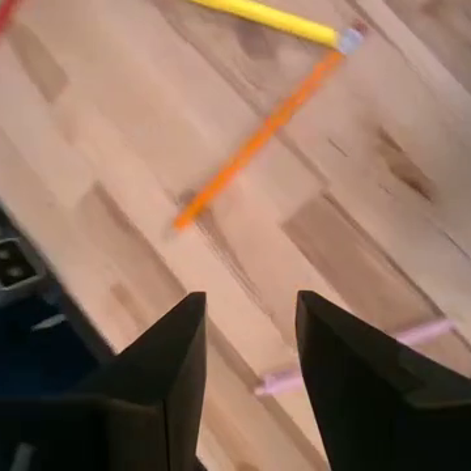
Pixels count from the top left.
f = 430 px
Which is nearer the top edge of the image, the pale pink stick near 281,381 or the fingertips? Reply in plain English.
The fingertips are closer to the top edge than the pale pink stick near 281,381.

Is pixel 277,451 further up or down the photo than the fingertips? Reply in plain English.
Pixel 277,451 is further down in the photo.

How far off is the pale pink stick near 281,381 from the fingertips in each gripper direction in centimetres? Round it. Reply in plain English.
4 cm to the right, 15 cm down and 16 cm forward in the gripper frame.

